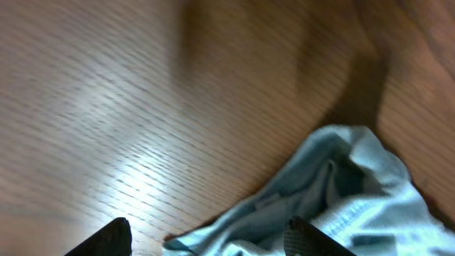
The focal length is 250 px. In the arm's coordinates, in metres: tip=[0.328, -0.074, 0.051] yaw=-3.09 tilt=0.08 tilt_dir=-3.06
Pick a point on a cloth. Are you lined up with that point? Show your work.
Cloth: pixel (341, 186)
Going straight down, the gripper lands at: (198, 151)
Offset right in the picture: about 0.090 m
Offset up in the picture: about -0.023 m
Picture right, in the arm's axes = (cos(yaw), sin(yaw)) = (cos(-3.09), sin(-3.09)) = (-0.999, -0.052)
Picture up, in the arm's axes = (-sin(yaw), cos(yaw)) = (0.052, -0.999)
Move = offset right * picture right + offset up * picture up = 0.090 * (-0.999, -0.052) + (-0.023) * (0.052, -0.999) = (-0.091, 0.018) m
New position = tip + move = (0.328, -0.074) + (-0.091, 0.018) = (0.237, -0.056) m
Distance to move = sqrt((-0.091)^2 + 0.018^2) = 0.093 m
Lined up (within 0.02 m)? 0.093 >= 0.02, so no
